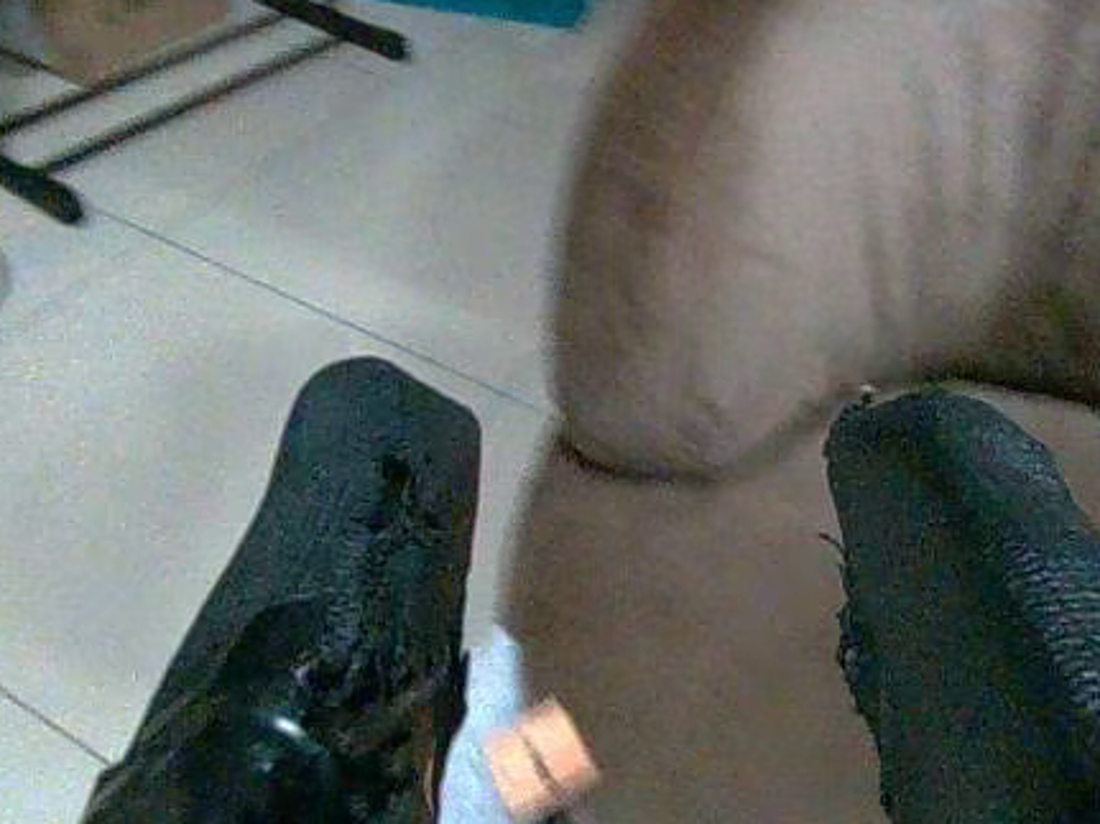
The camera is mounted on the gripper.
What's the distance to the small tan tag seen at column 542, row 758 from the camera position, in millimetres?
522 millimetres or so.
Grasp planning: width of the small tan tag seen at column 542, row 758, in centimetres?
4.8 centimetres wide.
